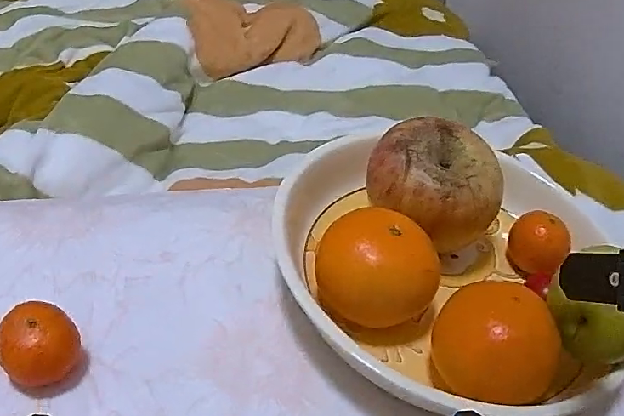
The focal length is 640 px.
Measuring each object's horizontal distance from the right edge of the image, which is closer, the green apple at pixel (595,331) or the mandarin at pixel (378,273)? the green apple
If someone pokes the left side of the green apple from the camera's perspective, does it slide farther or closer with respect to the mandarin at pixel (378,273)? farther
